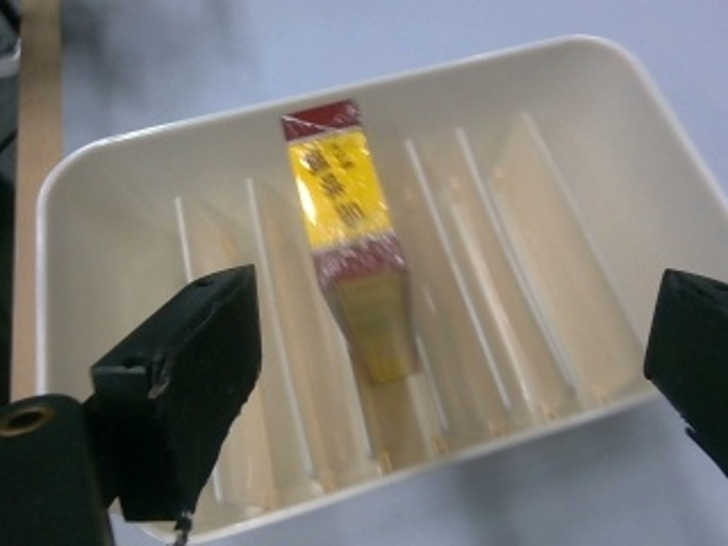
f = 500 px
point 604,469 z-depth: 0.214 metres
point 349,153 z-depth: 0.141 metres
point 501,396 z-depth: 0.221 metres
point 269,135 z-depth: 0.204 metres
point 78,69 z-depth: 0.344 metres
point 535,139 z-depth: 0.215 metres
